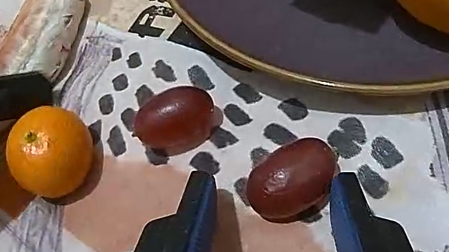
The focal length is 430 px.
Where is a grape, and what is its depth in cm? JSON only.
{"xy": [290, 177], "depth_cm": 11.8}
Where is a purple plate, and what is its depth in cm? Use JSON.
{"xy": [350, 47], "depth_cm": 14.8}
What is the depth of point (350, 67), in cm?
13.8
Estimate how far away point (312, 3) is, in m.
0.166
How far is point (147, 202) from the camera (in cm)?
13.6
